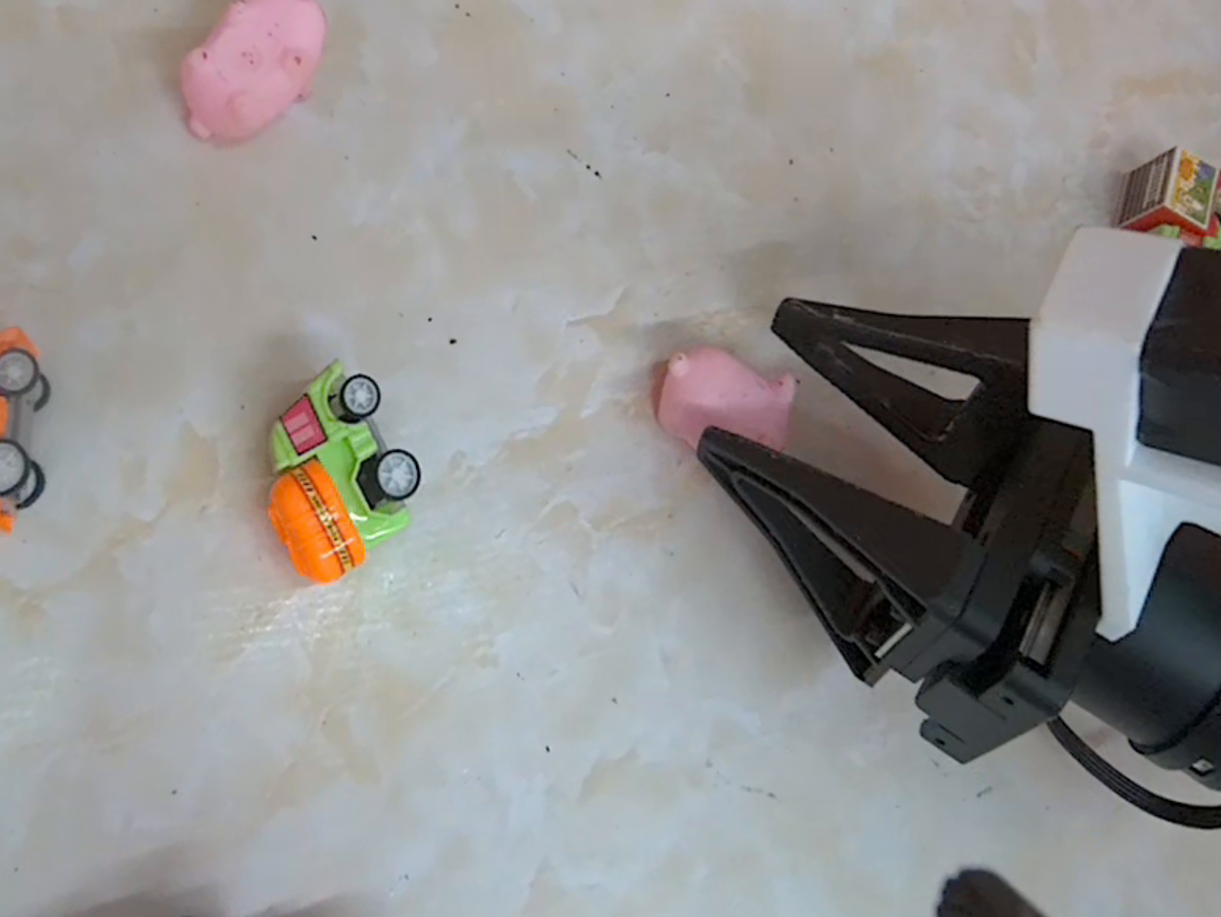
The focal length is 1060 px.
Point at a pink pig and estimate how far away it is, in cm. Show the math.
Location: (250, 73)
Endpoints: (190, 128), (316, 1)
Span in pixels = √((316 - 190)² + (128 - 1)²) = 179 px
Real span ≈ 5.1 cm
Depth = focal length · real span / span in pixels = 1060 · 5.1 / 179 = 30.2 cm
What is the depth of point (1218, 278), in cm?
20.5
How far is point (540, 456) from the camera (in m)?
0.33
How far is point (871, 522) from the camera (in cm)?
27.5
